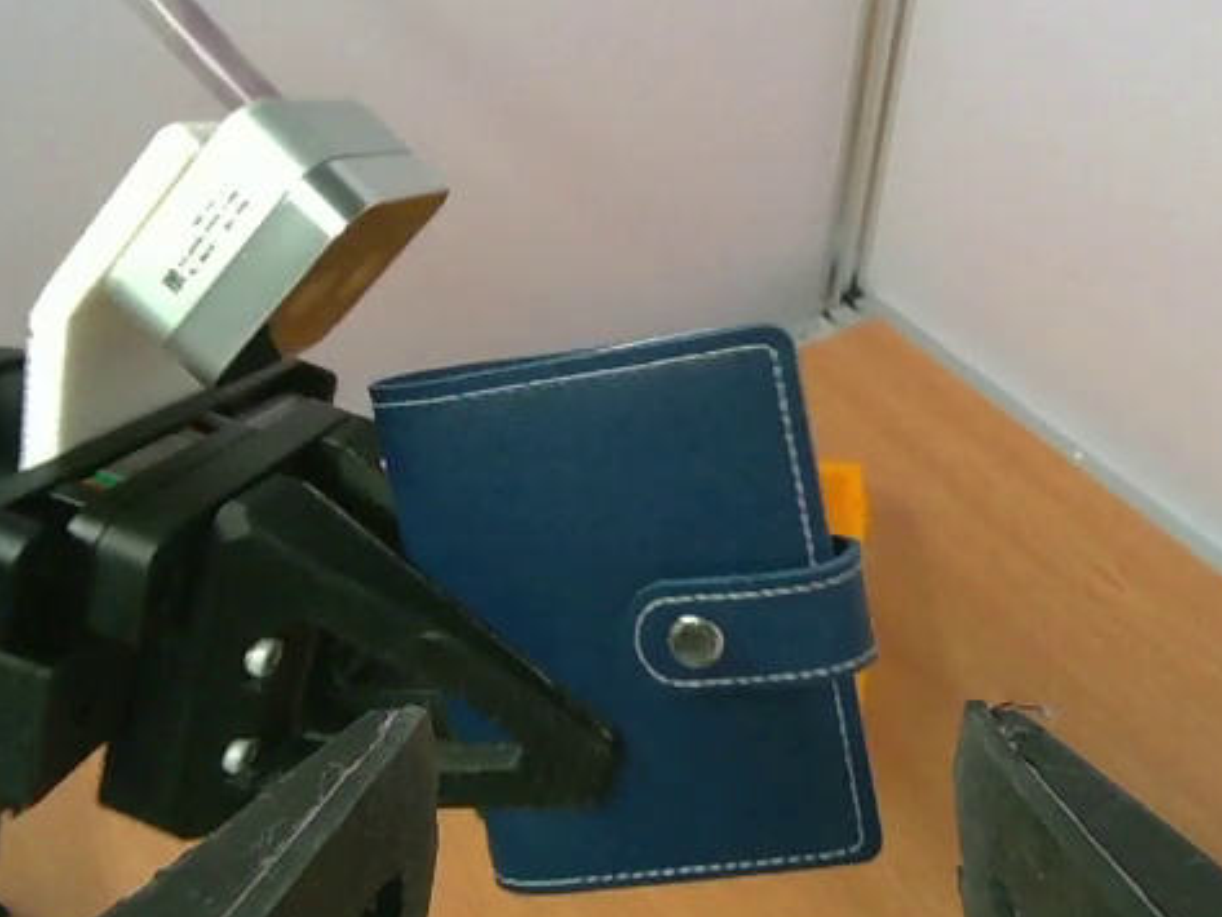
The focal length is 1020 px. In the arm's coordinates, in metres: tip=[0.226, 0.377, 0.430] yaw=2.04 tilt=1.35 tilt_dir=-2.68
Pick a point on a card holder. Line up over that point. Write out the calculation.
Card holder: at (618, 499)
Going straight down, the gripper lands: below the image
Gap right in the image ≈ -0.011 m
Gap up in the image ≈ 0.073 m
Image right, in the arm's axes = (cos(yaw), sin(yaw)) = (cos(2.04), sin(2.04)) = (-0.452, 0.892)
Image up, in the arm's axes = (-sin(yaw), cos(yaw)) = (-0.892, -0.452)
Move = gap right × image right + gap up × image up = -0.011 × (-0.452, 0.892) + 0.073 × (-0.892, -0.452) = (-0.060, -0.043) m
Goal = tip + move = (0.226, 0.377) + (-0.060, -0.043) = (0.166, 0.334) m
Length of the move = √((-0.060)² + (-0.043)²) = 0.074 m
Lined up to begin with (within 0.02 m)? 0.074 ≥ 0.02, so no
